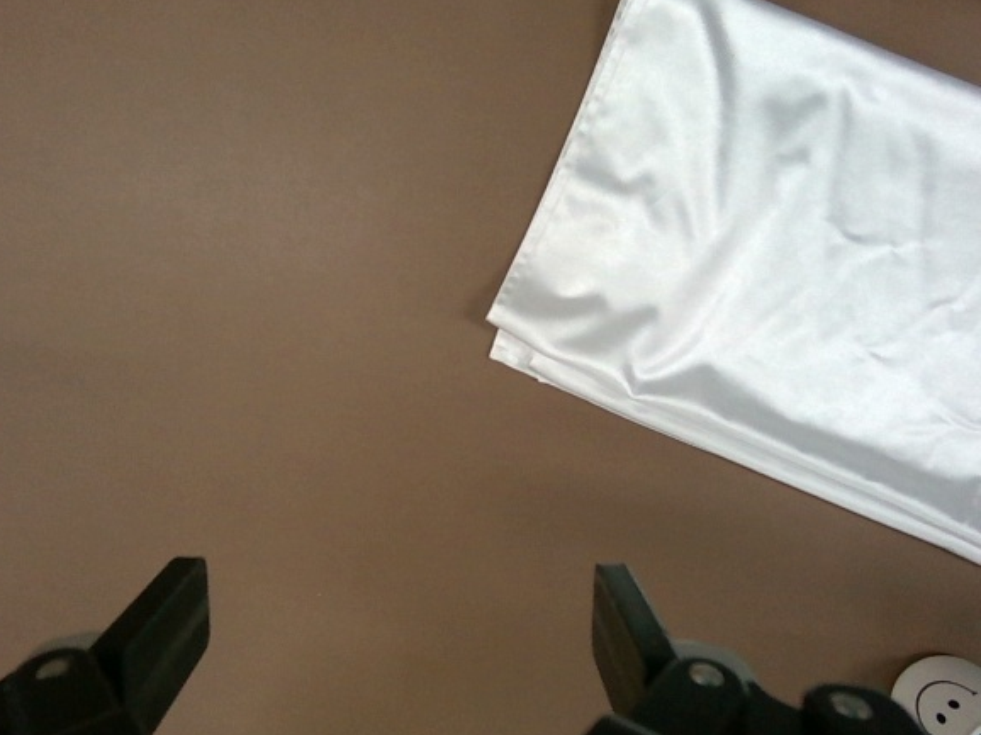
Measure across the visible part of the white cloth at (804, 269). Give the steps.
Actual size ≈ 35.1 cm
Edge pixels: (727, 457), (893, 55)
Size in the image = √((893 - 727)² + (457 - 55)²) = 435 px
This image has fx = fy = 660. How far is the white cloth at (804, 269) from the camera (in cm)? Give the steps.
Depth = focal length · actual size / size in the image = 660 · 35.1 / 435 = 53.3 cm
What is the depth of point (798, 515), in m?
0.558
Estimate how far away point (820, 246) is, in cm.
54.0
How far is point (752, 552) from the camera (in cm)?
56.1
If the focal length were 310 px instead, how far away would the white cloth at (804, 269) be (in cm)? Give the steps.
Depth = focal length · actual size / size in the image = 310 · 35.1 / 435 = 25.0 cm
